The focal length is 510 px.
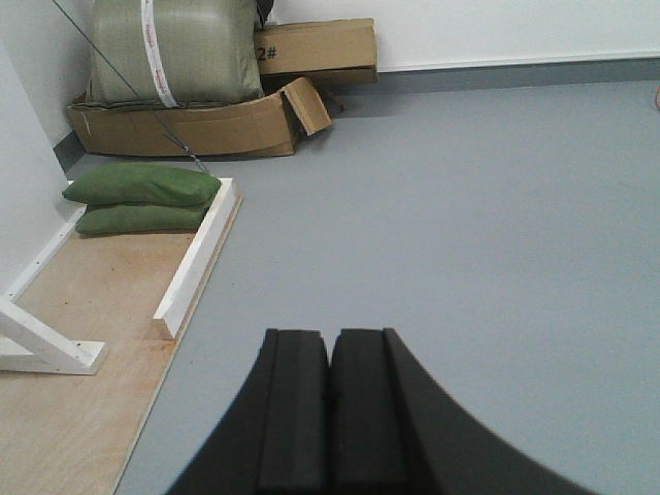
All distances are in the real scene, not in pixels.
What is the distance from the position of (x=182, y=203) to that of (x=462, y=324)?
3.034 ft

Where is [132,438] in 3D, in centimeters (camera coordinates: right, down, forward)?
(-42.0, 44.3, 110.8)

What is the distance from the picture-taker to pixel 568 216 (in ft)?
5.159

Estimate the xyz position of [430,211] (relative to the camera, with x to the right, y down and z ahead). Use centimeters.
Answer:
(33.3, -6.6, 166.6)

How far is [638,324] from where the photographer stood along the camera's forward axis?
48.21 inches

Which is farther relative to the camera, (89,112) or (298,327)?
(89,112)

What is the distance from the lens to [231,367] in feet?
4.082

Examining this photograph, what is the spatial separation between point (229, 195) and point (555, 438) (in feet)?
3.909

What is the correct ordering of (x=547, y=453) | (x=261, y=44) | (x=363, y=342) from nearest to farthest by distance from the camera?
1. (x=363, y=342)
2. (x=547, y=453)
3. (x=261, y=44)

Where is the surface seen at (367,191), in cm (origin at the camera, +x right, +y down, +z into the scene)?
(13.9, -14.5, 180.6)

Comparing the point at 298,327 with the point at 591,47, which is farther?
the point at 591,47

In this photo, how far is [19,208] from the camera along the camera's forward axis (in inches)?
61.22

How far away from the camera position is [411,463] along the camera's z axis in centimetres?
9.0

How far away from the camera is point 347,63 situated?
2053mm

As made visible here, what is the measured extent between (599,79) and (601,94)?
126mm

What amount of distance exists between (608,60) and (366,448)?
2.567 metres

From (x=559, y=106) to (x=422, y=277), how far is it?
120.3 centimetres

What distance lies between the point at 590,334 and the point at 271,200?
3.547ft

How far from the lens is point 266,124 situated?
1956 millimetres

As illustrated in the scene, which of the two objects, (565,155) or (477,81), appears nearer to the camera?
(565,155)

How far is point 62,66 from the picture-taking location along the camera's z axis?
6.985 feet

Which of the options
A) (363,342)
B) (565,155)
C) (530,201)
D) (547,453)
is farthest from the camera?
(565,155)

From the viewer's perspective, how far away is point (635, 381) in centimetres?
110.4
